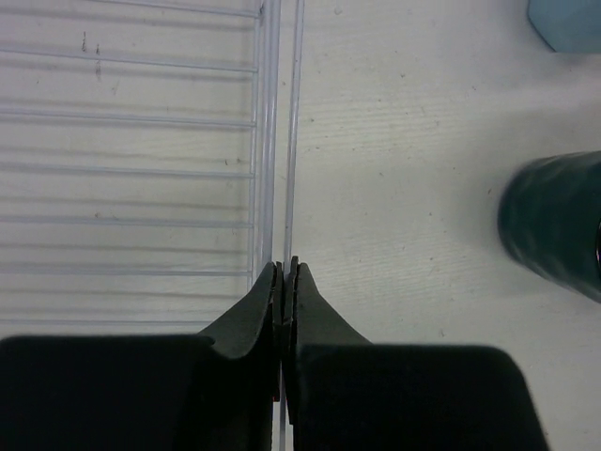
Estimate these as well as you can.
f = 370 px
Point x=549, y=16 nearer to the lens than point x=47, y=342? Reply YES or NO. Answer: NO.
Estimate how far from the lens point x=308, y=221 is. No need to be exact. Reply in plain English. Answer: From where the picture was taken, point x=308, y=221 is about 239 mm away.
Determine the distance from point x=47, y=342 to point x=166, y=67. No need to be exact. Reply in plain English. Answer: The vector from point x=47, y=342 to point x=166, y=67 has a length of 219 mm.
i need the depth for point x=439, y=241
No need to be exact. Reply in plain English. Answer: Measured from the camera, point x=439, y=241 is 249 mm away.
